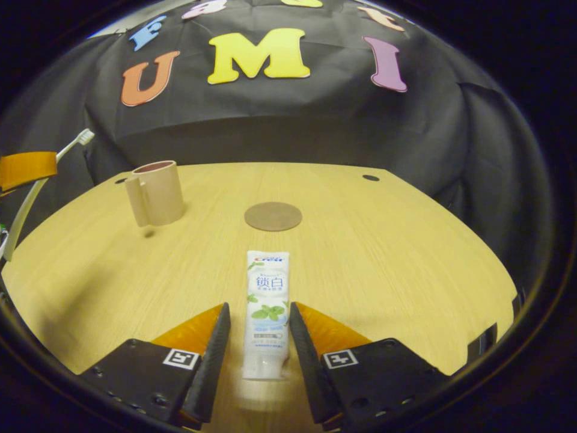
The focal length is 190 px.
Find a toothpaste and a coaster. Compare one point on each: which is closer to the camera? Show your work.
Toothpaste: at (265, 355), depth: about 10.0 cm
Coaster: at (273, 215), depth: about 31.0 cm
Compare the depths: 10.0 < 31.0
Closer to the camera: toothpaste
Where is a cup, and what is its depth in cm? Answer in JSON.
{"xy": [153, 187], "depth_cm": 25.3}
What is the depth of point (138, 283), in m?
0.176
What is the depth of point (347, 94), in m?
0.436
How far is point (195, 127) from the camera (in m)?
0.573
